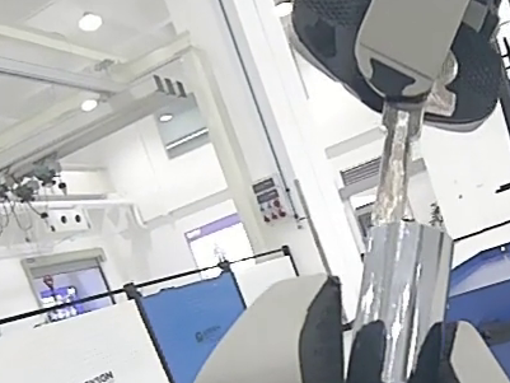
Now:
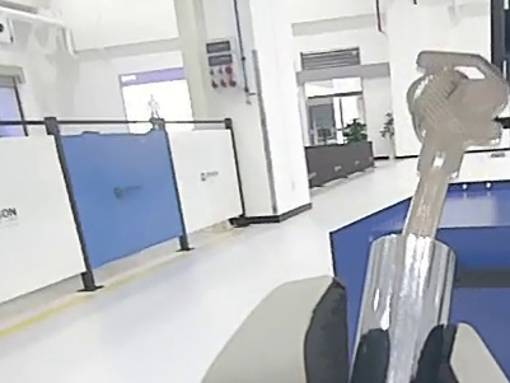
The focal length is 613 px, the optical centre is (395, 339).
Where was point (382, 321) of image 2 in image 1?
moved
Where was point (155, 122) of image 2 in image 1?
[222, 265]
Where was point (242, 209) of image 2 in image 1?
hidden
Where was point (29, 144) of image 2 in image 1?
[116, 311]
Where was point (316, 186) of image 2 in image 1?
hidden
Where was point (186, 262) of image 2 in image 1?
out of view
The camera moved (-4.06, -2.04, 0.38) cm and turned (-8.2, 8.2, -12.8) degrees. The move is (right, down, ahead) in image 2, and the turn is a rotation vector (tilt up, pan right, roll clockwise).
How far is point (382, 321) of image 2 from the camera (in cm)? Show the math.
Match in image 1: it moved, so can't triangulate
Depth ≈ 12.3 cm
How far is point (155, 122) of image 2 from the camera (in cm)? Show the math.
Match in image 1: (222, 265)
Lens distortion: small
Without the rotation = (222, 265) rotated by (8.2, -8.2, 12.8) degrees = (149, 117)
Parallax in x = 149 − 155 = -6 px, too small to triangulate
Depth ≈ 524.7 cm
